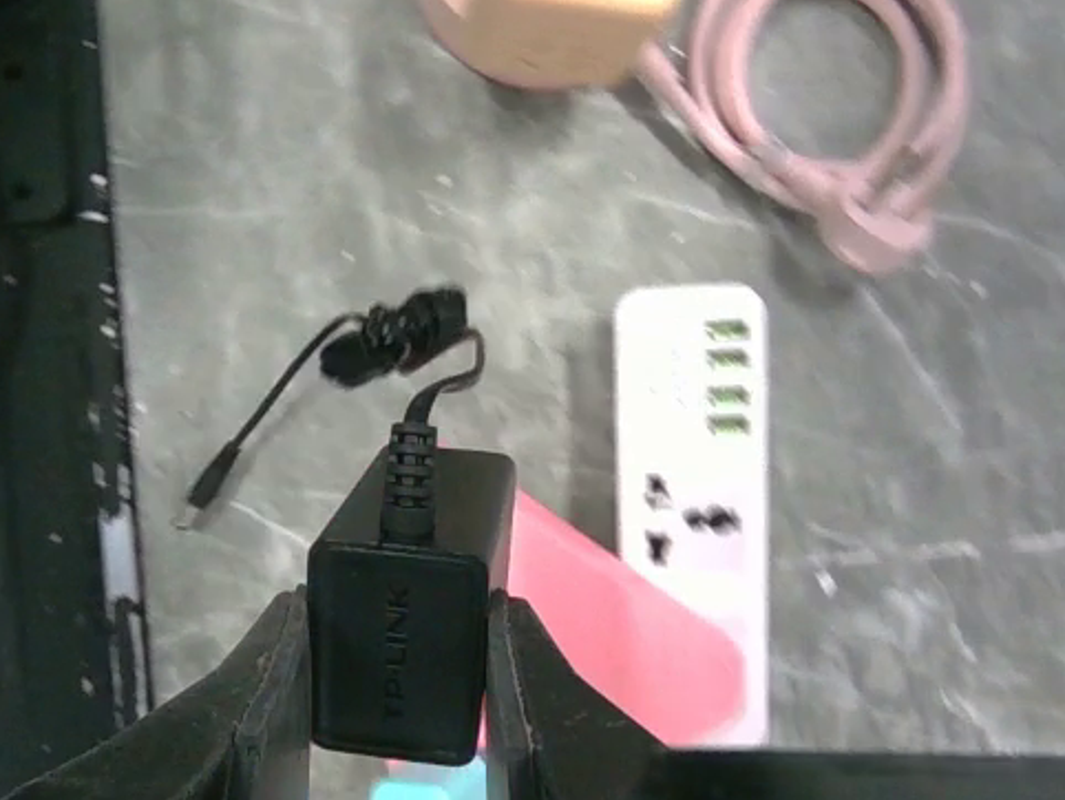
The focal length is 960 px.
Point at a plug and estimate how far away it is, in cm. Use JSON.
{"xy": [396, 593], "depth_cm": 13.3}
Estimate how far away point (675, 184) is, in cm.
35.6
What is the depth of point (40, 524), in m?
0.339
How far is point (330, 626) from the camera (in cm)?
13.5
